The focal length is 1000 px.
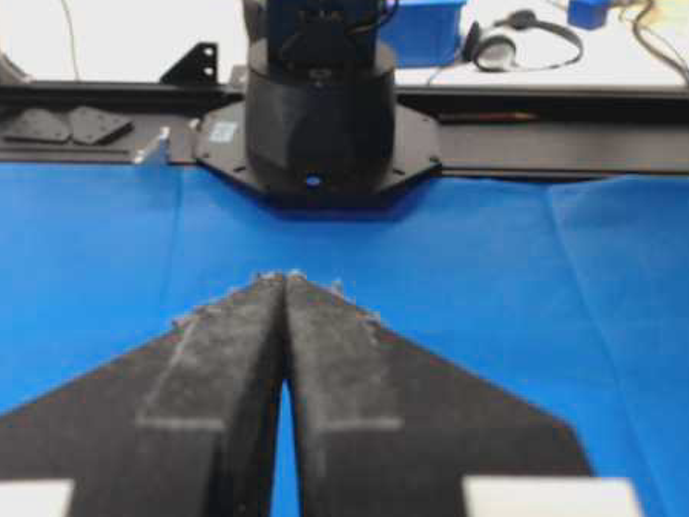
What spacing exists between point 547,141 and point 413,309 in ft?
0.883

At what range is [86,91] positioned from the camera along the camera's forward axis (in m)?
0.859

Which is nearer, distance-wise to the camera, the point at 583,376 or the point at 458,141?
the point at 583,376

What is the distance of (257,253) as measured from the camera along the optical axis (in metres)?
0.674

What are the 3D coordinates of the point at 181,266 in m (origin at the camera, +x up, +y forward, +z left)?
(-0.005, 0.660, 0.108)

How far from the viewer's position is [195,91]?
0.859 m

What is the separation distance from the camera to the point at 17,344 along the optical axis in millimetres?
591

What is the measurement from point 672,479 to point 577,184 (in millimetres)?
286

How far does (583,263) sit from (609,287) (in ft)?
0.097

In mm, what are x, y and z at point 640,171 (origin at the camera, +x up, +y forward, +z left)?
(68, 792, -231)

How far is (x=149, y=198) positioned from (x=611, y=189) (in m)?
0.345

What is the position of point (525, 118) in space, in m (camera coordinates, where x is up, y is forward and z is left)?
(0.121, 0.870, -0.156)

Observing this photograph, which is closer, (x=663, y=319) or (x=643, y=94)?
(x=663, y=319)

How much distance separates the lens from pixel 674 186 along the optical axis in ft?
2.503

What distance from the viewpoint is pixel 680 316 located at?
0.635 meters

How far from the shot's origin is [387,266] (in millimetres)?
668

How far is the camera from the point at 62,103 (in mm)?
866

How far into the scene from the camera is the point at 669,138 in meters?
0.851

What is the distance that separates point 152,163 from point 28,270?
0.159 metres

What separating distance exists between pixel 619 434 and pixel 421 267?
0.586 feet
